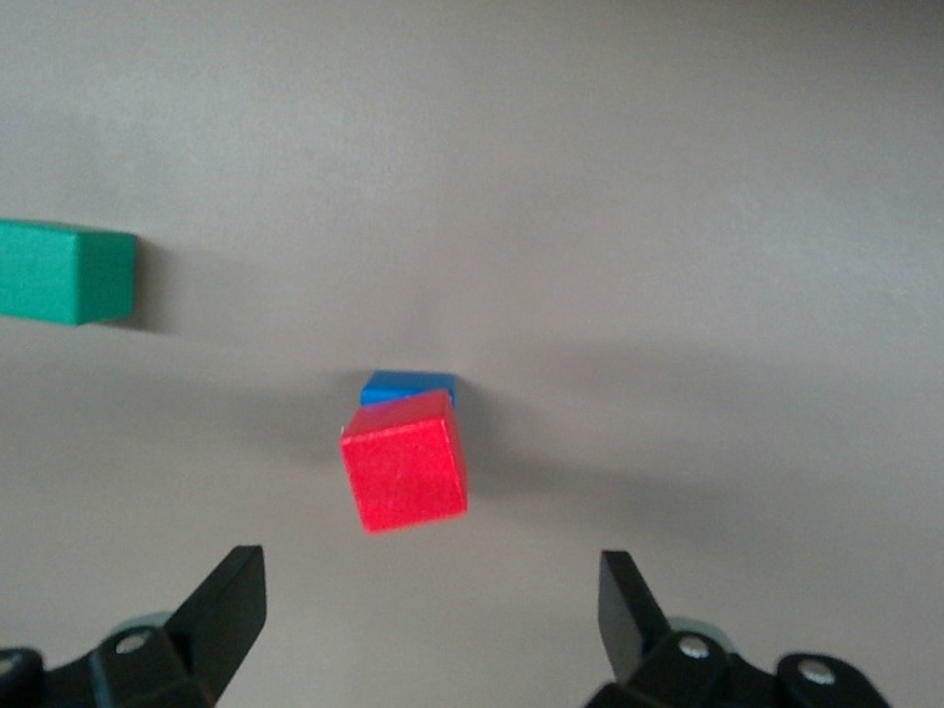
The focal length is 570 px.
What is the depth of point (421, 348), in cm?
34.7
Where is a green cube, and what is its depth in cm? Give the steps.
Location: (64, 273)
Edge pixels: (63, 323), (68, 226)
Apparent span = √((68 − 63)² + (323 − 226)²) = 97 px
Real span ≈ 5.0 cm
Depth = focal length × real span / apparent span = 570 × 5.0 / 97 = 29.4 cm
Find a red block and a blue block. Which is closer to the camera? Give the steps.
Red block: pixel (401, 449), depth ≈ 26.1 cm
Blue block: pixel (388, 384), depth ≈ 31.5 cm
Depths: 26.1 < 31.5
Closer to the camera: red block
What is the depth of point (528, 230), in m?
0.33
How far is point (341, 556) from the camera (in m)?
0.37
